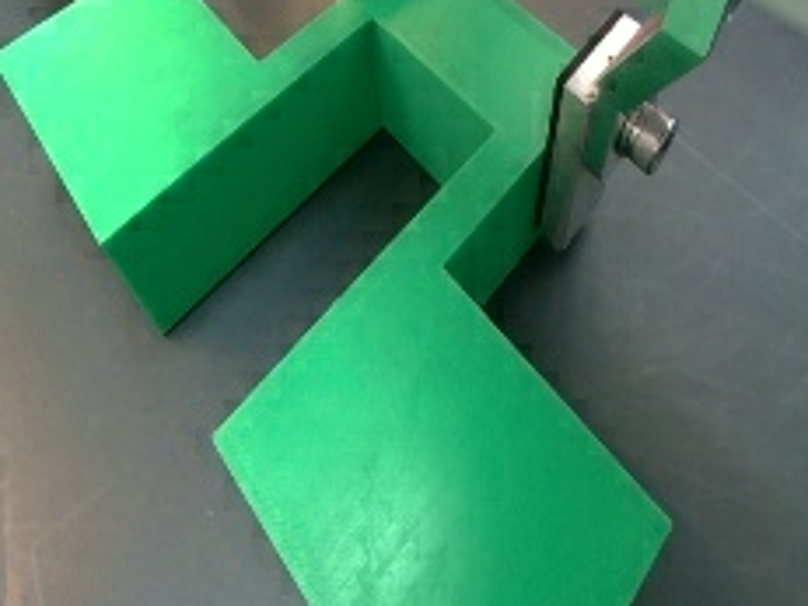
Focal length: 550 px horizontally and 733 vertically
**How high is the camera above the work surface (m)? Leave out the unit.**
0.118

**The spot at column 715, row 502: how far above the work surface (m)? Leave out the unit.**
0.000

